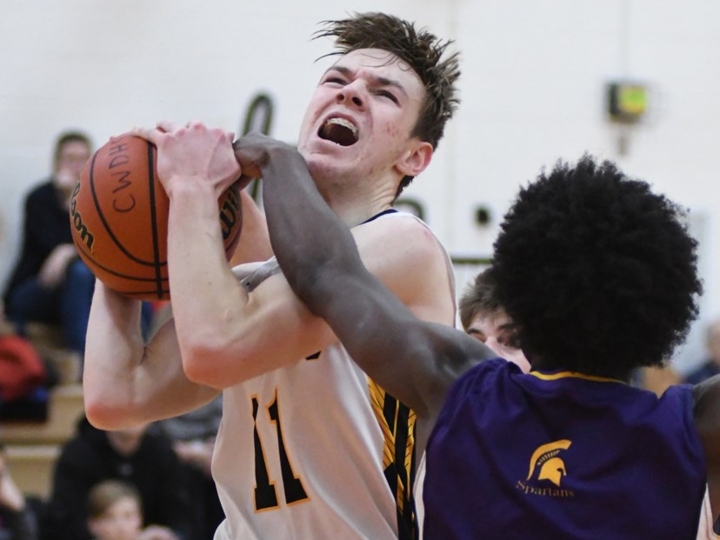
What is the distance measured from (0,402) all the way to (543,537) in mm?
12259

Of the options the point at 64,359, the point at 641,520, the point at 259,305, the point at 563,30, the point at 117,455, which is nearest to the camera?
the point at 641,520

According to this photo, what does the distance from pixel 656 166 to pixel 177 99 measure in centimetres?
455

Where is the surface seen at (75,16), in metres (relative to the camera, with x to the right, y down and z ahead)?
(-2.01, -1.78, 18.49)

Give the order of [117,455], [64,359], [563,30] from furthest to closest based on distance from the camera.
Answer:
[563,30] > [64,359] > [117,455]

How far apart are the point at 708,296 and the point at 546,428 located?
16920mm

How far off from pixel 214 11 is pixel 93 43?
99 cm

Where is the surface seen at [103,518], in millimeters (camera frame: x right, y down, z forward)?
(-1250, 1214, 12808)

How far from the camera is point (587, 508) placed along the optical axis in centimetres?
442

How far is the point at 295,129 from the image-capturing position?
1941cm

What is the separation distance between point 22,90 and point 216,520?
14.9ft

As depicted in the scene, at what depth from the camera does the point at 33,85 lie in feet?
60.2

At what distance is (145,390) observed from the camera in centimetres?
627

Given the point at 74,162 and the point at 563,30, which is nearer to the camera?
the point at 74,162

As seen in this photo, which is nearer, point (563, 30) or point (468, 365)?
point (468, 365)

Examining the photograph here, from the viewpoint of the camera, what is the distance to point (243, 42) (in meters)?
19.3

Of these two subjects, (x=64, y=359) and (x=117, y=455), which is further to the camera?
(x=64, y=359)

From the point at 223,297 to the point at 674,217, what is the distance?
119cm

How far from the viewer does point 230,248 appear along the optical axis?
6.29m

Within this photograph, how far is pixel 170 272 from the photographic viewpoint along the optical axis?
5719 millimetres

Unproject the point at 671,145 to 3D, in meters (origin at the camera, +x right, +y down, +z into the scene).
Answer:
(2.56, -1.02, 21.48)

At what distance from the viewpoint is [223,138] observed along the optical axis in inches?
243

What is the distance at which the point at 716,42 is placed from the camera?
2162cm
